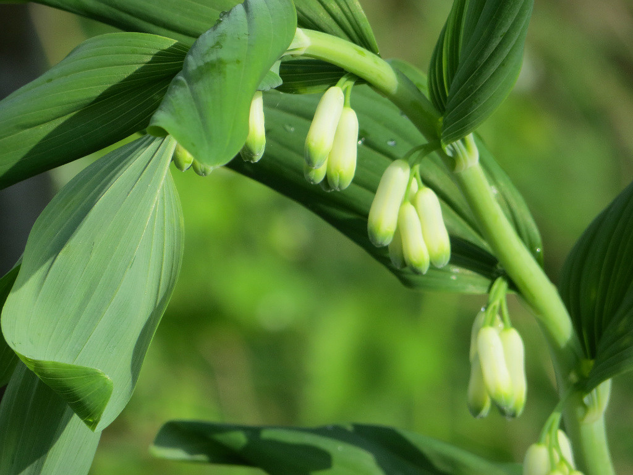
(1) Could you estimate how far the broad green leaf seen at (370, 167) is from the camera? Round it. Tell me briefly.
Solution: The depth of the broad green leaf seen at (370, 167) is 16 centimeters.
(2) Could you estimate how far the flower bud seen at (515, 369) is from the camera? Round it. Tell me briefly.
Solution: The depth of the flower bud seen at (515, 369) is 14 centimeters.
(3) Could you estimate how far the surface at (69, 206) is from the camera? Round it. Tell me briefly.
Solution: The depth of the surface at (69, 206) is 11 centimeters.
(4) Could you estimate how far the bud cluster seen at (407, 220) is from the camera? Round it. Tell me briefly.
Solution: The depth of the bud cluster seen at (407, 220) is 13 centimeters.
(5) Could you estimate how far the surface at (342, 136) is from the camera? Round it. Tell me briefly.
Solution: The depth of the surface at (342, 136) is 13 centimeters.
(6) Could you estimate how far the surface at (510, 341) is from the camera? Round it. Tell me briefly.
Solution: The depth of the surface at (510, 341) is 14 centimeters.
